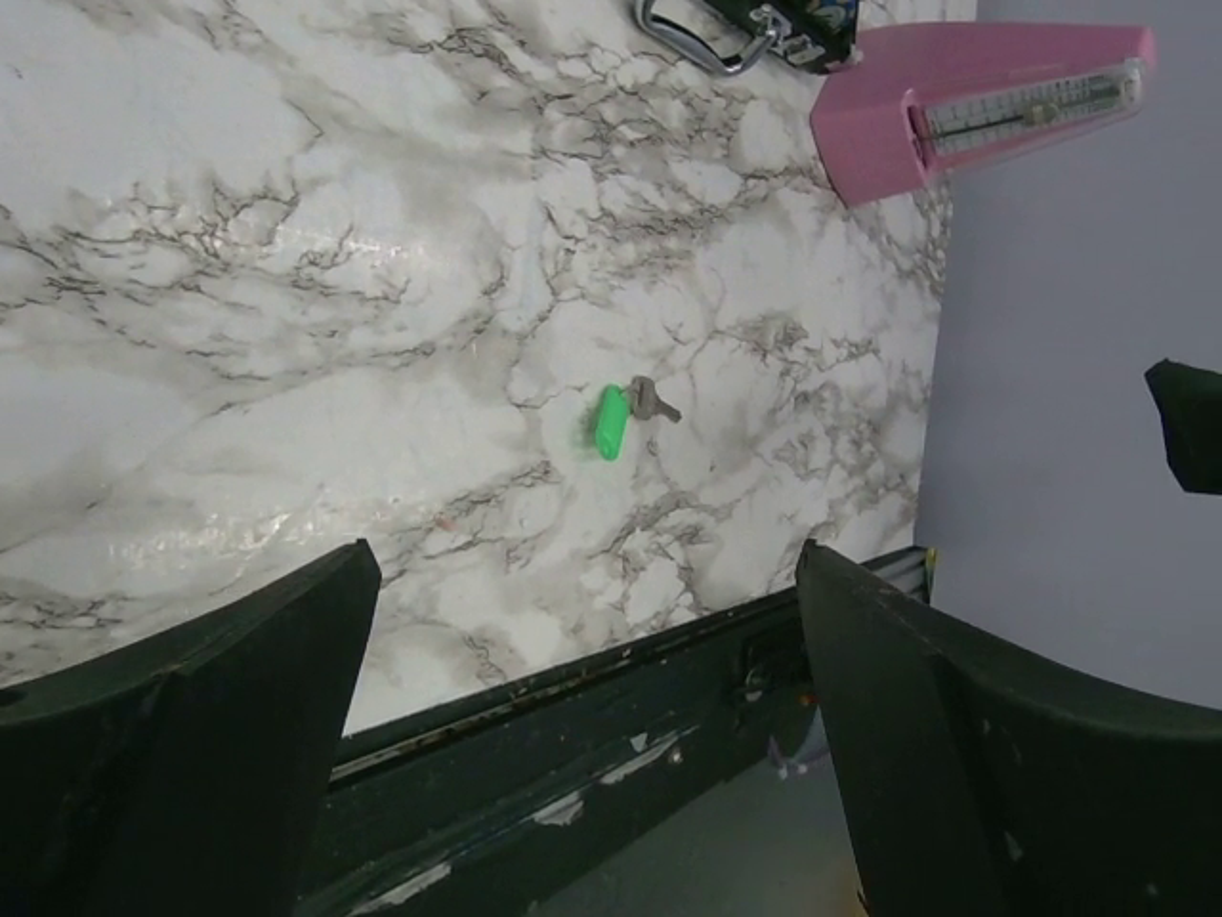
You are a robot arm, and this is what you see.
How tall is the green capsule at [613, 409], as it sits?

0.015 meters

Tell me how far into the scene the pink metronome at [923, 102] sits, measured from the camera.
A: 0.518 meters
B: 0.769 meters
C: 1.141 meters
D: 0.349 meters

A

